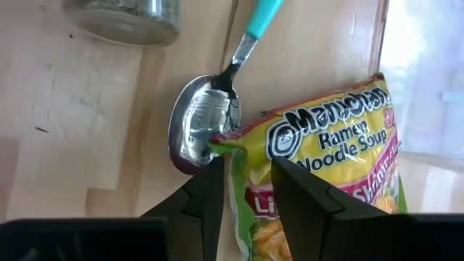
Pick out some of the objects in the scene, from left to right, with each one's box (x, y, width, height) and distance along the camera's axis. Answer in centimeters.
- glass jar: [63, 0, 116, 46]; 9.0 cm
- metal spoon: [168, 0, 115, 175]; 12.2 cm
- ramen noodle packet: [210, 73, 194, 188]; 12.8 cm
- clear plastic container: [381, 0, 83, 212]; 20.7 cm

